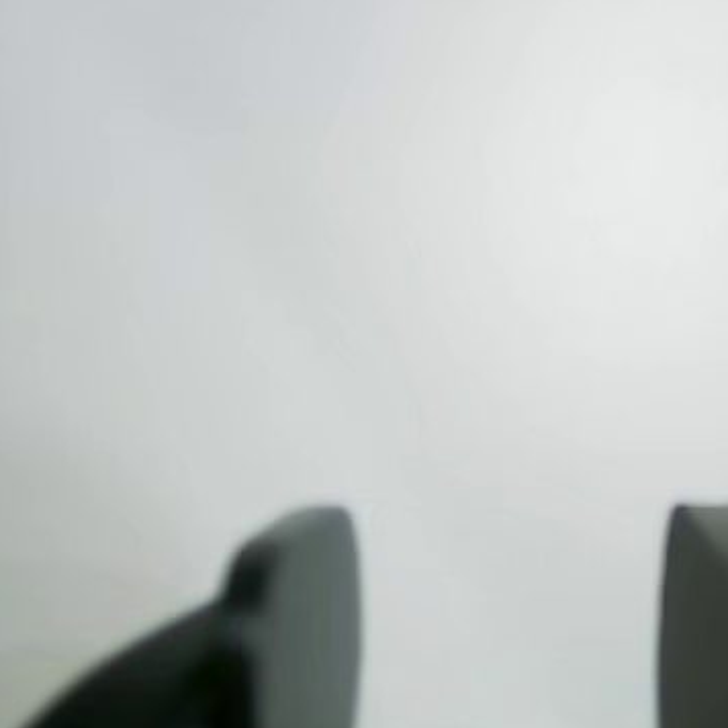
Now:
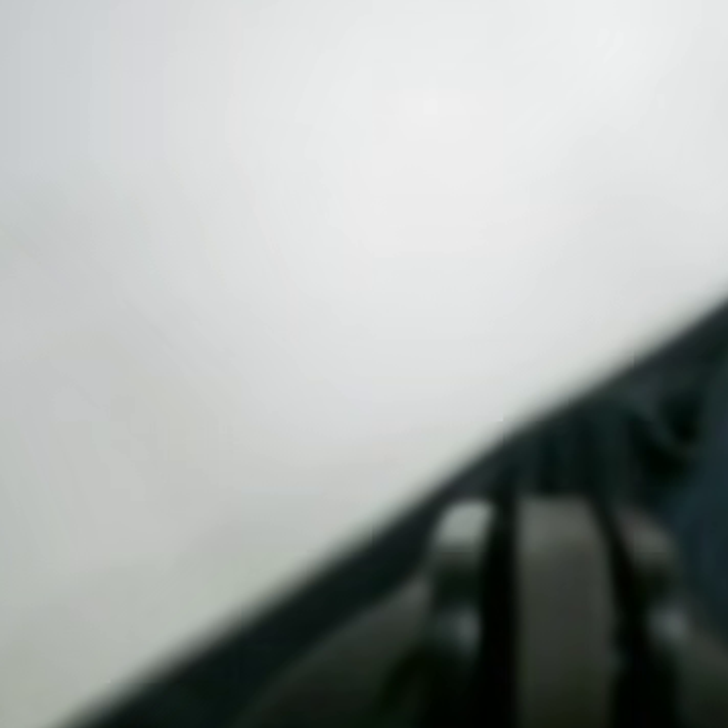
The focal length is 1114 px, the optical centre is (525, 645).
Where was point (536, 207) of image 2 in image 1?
out of view
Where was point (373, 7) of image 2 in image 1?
out of view
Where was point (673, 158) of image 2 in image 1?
out of view
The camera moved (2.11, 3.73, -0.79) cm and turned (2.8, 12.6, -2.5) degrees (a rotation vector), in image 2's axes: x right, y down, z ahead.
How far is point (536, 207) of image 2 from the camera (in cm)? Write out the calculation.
Match in image 1: out of view, so can't triangulate
Depth ≈ 18.3 cm
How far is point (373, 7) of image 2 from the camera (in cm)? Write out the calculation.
Match in image 1: out of view, so can't triangulate
Depth ≈ 17.7 cm
